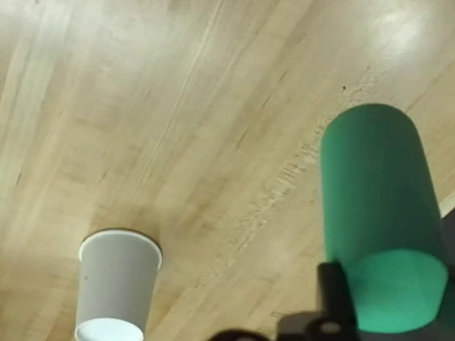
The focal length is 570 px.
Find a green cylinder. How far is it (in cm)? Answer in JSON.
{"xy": [384, 239], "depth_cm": 16.1}
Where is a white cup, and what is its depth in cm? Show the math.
Pixel: (118, 253)
Endpoints: (79, 289), (152, 293)
Size in the image = √((152 − 79)² + (293 − 289)²) = 73 px
Physical size ≈ 6.2 cm
Distance = focal length × physical size ÷ size in the image = 570 × 6.2 ÷ 73 = 48.4 cm
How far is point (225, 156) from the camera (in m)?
0.469
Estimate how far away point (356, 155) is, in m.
0.187
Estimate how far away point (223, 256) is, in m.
0.564
